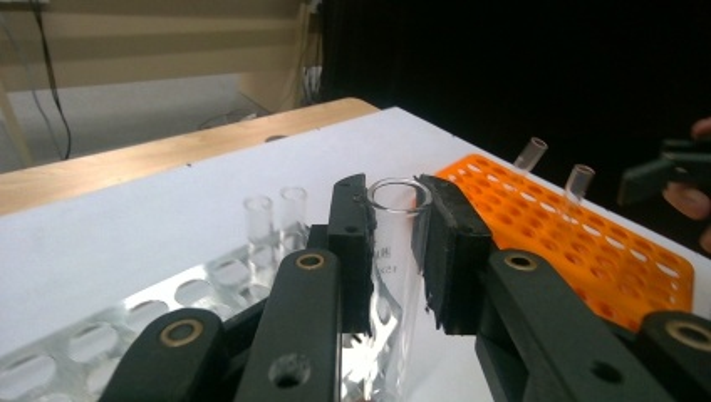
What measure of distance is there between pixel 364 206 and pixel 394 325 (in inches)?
1.28

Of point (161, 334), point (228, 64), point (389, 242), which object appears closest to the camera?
point (161, 334)

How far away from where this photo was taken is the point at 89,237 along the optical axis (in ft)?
0.994

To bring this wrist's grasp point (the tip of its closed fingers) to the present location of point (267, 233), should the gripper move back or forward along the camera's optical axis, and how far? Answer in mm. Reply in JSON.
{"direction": "forward", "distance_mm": 99}

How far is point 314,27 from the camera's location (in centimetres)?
173.3

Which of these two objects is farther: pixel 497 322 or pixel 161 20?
pixel 161 20

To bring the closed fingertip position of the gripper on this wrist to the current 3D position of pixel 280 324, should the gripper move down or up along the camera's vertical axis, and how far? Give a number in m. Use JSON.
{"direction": "down", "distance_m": 0.017}

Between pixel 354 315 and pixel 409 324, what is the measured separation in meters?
0.021

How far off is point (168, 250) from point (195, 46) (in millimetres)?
1432

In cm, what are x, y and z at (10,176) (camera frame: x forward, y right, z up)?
(37.4, -35.6, 2.5)

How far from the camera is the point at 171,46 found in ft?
4.635

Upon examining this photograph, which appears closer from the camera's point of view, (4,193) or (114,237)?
(114,237)

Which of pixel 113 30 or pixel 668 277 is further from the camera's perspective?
pixel 113 30

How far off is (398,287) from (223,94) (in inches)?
91.37

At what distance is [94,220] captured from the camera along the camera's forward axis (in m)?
0.319

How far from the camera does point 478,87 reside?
1183 millimetres

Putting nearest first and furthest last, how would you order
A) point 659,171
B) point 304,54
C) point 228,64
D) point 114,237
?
point 659,171 < point 114,237 < point 228,64 < point 304,54

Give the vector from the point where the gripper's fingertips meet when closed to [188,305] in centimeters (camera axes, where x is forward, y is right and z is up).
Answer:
(7.4, -9.5, -5.2)

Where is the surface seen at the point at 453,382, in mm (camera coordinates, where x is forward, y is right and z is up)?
(258, 70, -129)

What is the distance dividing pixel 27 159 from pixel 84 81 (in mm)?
361

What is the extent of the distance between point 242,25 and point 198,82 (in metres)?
0.830

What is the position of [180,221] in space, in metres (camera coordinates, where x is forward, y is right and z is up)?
(0.336, -0.162, -0.019)

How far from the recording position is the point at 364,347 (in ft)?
0.303

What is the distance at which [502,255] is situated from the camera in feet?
0.242

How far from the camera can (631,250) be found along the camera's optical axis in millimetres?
350

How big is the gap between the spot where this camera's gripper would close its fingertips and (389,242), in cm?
2.6

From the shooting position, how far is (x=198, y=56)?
59.22 inches
